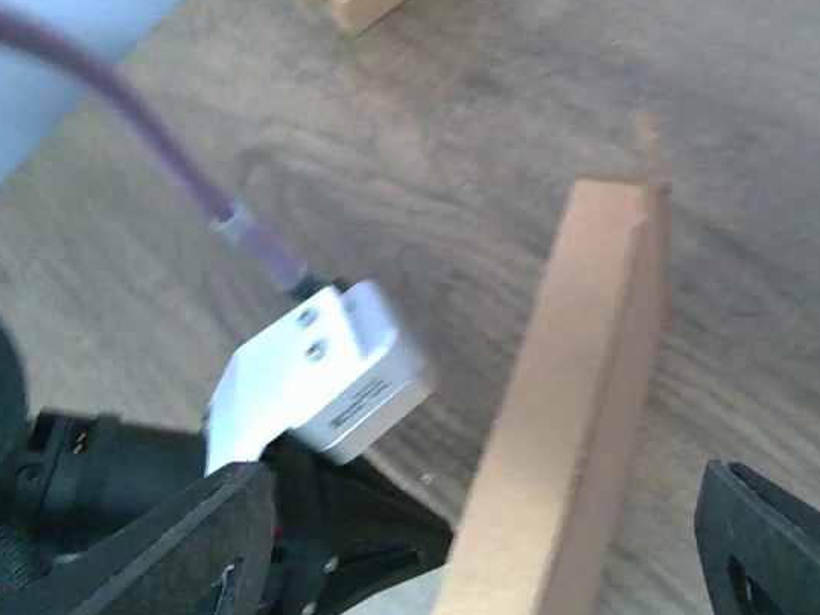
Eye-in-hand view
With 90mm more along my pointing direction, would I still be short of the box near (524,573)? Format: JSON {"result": false}
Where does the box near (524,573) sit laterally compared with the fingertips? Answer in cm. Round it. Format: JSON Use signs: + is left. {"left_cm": -1}
